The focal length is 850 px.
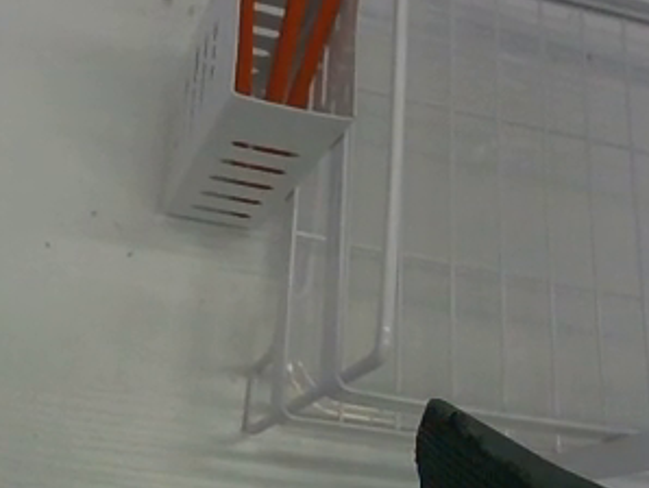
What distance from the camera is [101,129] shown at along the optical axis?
414mm

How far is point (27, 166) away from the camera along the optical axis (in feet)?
1.287

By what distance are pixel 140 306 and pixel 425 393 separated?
0.147 metres

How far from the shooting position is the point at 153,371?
0.378 m

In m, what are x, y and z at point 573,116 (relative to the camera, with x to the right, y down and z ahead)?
(0.143, -0.073, 0.529)

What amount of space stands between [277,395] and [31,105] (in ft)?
0.603

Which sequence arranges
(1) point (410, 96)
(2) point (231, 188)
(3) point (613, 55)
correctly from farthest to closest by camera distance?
1. (3) point (613, 55)
2. (1) point (410, 96)
3. (2) point (231, 188)

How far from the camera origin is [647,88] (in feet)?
1.839

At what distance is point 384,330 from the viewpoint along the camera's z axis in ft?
0.900

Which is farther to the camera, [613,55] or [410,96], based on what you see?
[613,55]

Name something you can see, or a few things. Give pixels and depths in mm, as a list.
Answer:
- white cutlery holder (249, 118): 326 mm

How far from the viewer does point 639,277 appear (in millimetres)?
502

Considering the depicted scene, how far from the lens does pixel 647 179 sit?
532 millimetres

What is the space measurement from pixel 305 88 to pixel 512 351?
0.187 m

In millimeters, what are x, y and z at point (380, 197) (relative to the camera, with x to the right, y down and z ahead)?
(28, -24, 460)

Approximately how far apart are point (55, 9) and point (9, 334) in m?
0.174

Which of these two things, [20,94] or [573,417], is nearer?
[20,94]

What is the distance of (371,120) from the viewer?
47.5 centimetres
